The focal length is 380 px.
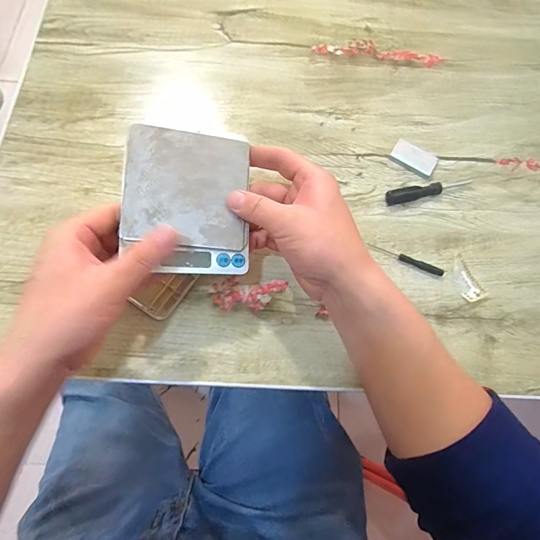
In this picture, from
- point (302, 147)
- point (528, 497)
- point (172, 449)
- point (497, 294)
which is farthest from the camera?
point (172, 449)

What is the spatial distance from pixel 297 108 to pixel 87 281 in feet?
1.053

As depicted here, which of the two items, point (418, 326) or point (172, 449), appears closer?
point (418, 326)

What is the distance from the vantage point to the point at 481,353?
0.366 metres

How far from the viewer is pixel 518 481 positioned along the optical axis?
0.260 m

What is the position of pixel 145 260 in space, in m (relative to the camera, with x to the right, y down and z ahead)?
(-0.091, -0.007, 0.277)

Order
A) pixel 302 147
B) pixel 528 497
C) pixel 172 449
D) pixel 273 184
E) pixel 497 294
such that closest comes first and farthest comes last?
pixel 528 497, pixel 273 184, pixel 497 294, pixel 302 147, pixel 172 449

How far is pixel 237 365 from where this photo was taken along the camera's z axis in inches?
13.64

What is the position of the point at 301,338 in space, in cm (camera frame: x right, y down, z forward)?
(3.0, 6.5, 36.0)

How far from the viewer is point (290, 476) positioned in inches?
17.22

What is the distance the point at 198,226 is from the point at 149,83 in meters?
0.244

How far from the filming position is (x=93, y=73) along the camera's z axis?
1.478 feet

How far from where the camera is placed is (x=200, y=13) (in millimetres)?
496

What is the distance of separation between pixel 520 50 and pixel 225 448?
64.5 centimetres

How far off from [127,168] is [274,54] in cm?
28.2

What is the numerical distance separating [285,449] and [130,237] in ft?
1.010

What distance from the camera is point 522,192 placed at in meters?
0.435

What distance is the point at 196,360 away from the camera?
34.5 cm

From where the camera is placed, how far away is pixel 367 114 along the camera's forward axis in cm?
45.8

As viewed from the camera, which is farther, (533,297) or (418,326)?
(533,297)

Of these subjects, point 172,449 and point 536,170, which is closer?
point 536,170

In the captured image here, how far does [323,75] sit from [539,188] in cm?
28.7

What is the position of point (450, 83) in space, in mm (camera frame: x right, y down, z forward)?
(229, -237, 484)
